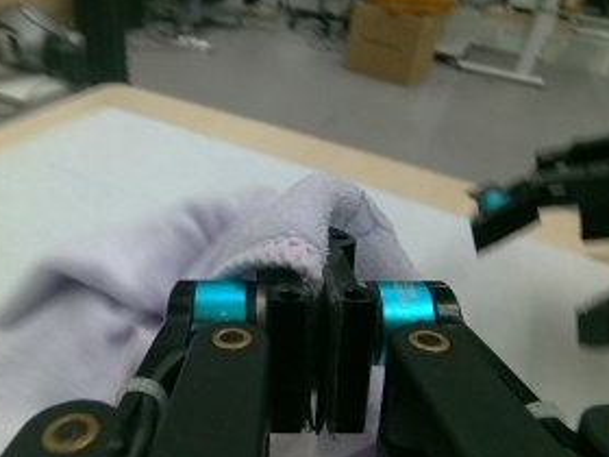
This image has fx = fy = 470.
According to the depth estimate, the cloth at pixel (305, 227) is 103 mm from the camera.
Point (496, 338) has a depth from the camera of 290 mm.
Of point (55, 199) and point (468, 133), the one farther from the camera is point (468, 133).
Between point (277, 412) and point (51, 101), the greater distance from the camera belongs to point (51, 101).
